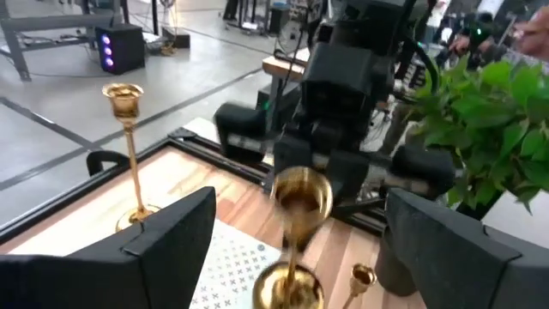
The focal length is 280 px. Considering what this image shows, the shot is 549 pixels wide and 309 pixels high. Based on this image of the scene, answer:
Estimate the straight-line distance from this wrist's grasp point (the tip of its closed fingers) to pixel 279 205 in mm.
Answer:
46

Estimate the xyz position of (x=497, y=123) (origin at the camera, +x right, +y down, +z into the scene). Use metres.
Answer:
(0.236, -0.036, 0.294)

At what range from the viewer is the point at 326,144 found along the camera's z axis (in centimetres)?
22.3

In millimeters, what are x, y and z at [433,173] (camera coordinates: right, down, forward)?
(112, 12, 197)

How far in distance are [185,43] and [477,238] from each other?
205.48 inches

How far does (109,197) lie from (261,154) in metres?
0.496

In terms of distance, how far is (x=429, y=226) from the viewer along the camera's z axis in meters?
0.080

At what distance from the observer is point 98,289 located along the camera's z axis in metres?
0.047

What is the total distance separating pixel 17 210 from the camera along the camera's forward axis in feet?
4.992

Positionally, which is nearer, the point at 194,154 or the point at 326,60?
the point at 326,60

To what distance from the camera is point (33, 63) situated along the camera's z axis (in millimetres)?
3132

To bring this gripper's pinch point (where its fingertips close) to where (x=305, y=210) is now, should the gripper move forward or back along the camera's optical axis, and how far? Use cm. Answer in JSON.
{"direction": "forward", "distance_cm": 4.7}

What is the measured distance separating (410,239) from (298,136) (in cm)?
14.6

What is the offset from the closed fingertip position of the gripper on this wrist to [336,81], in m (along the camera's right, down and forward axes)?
(0.030, -0.069, 0.077)

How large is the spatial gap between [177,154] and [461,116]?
0.660m

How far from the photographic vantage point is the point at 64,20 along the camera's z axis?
2.971 m

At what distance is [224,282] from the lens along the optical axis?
1.063 ft

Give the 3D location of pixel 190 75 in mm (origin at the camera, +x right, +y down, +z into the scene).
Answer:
(-1124, -1060, 3632)

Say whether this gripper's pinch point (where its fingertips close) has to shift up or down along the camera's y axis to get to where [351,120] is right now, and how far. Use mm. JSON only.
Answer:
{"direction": "up", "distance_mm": 47}

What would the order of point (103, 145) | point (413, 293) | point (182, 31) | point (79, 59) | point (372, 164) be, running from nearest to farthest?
point (372, 164), point (413, 293), point (103, 145), point (79, 59), point (182, 31)

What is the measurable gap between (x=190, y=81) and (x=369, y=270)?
3532mm

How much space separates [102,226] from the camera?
1.764ft

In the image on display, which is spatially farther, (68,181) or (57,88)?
(57,88)

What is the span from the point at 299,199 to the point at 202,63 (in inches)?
170.92

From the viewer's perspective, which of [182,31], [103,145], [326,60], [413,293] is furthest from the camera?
[182,31]

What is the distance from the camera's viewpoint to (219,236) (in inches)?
14.85

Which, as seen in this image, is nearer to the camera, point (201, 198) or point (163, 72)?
point (201, 198)
